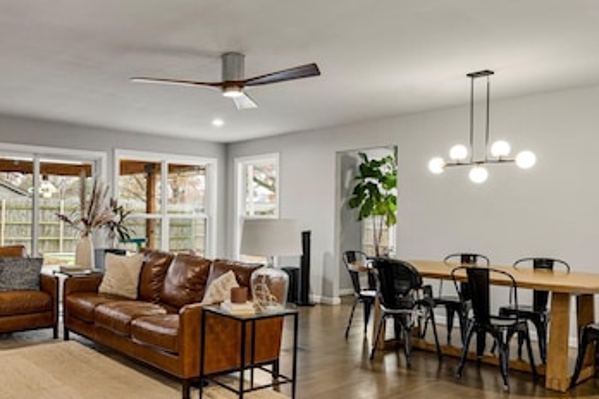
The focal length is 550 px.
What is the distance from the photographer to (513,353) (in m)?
5.45

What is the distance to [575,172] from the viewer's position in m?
5.92

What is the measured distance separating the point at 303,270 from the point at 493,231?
2.64 m

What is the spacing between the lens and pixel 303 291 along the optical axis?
26.0 ft

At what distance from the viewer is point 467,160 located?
656cm

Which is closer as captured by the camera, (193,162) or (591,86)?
(591,86)

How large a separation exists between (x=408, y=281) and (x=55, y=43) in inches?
134

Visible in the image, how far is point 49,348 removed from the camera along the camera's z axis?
475 centimetres

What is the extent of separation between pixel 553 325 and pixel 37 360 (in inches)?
160

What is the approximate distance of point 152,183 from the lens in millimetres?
8642

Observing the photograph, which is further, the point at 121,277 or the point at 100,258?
the point at 100,258

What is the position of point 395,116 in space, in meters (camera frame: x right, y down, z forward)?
(1.16, -1.04, 7.22)

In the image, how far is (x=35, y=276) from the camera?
209 inches

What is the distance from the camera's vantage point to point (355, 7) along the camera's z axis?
3520mm

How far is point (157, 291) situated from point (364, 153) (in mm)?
4447

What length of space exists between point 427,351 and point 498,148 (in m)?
1.97

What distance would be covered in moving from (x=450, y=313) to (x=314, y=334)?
138 centimetres

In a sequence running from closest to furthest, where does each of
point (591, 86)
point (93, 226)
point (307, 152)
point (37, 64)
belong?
1. point (37, 64)
2. point (591, 86)
3. point (93, 226)
4. point (307, 152)

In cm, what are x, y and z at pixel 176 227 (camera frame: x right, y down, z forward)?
(-207, 48, 896)

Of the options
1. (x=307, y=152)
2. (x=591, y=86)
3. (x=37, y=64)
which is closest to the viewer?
(x=37, y=64)

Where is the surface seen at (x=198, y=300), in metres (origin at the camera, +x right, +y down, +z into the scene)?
(-0.86, 0.85, 4.54)

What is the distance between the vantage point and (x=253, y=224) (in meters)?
4.12

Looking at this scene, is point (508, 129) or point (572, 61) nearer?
point (572, 61)
